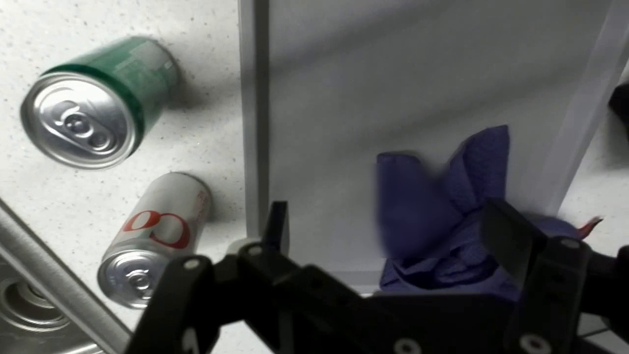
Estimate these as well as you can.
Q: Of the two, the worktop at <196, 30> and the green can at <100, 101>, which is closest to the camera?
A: green can
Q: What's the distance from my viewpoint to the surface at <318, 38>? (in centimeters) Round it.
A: 28
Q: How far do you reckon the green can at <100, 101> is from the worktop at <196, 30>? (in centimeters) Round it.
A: 11
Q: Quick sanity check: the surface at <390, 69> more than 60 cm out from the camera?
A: Nope.
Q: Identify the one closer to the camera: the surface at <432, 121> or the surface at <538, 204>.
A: surface at <432, 121>
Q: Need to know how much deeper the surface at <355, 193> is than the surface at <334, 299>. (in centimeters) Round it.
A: 26
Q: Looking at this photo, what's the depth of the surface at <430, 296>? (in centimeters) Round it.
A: 10
